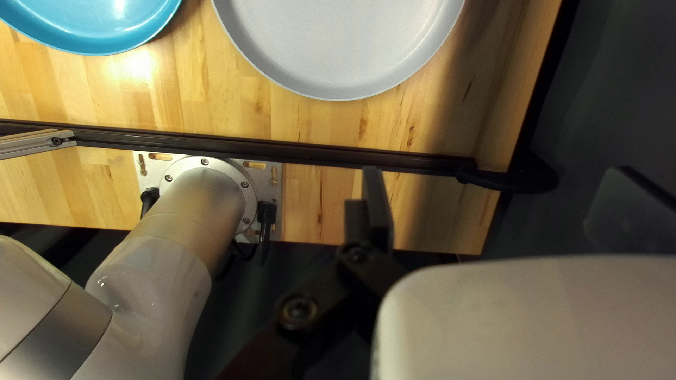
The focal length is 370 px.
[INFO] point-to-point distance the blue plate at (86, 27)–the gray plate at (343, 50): 0.27 m
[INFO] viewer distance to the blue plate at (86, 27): 0.40 m
